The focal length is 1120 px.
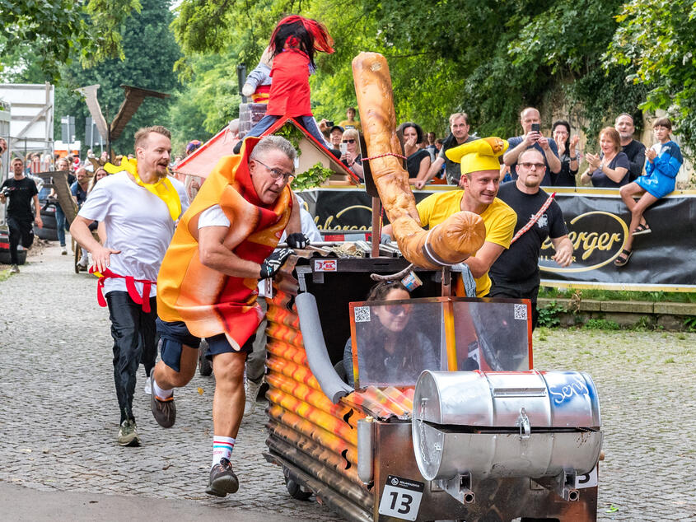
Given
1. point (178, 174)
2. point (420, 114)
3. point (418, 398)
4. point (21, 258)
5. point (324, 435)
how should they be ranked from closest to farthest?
point (418, 398)
point (324, 435)
point (178, 174)
point (21, 258)
point (420, 114)

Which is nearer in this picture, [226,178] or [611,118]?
[226,178]

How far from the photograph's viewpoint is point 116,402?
28.9 feet

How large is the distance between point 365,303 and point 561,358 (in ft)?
20.9

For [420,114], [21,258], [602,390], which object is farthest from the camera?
[420,114]

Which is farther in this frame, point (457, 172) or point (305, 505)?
point (457, 172)

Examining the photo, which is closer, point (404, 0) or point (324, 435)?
point (324, 435)

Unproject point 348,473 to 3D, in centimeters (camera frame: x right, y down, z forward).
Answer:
(0, 96, 504)

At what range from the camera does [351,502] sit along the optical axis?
197 inches

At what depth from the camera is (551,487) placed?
448 cm

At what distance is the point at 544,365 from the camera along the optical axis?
1043 cm

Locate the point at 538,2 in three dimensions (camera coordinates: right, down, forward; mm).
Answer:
(3824, -5207, 22386)

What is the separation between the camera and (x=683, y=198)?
13.2 meters

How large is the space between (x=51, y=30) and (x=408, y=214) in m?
7.74

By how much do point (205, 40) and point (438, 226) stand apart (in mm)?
25881

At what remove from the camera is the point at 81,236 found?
23.7ft

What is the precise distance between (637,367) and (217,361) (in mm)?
5930

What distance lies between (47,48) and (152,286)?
589 cm

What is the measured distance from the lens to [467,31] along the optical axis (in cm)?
2405

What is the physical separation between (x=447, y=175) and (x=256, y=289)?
35.9ft

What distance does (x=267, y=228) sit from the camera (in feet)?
19.5

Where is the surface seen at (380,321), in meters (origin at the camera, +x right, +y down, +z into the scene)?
(0.15, 0.28, 5.10)

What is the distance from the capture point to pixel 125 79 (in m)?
76.0
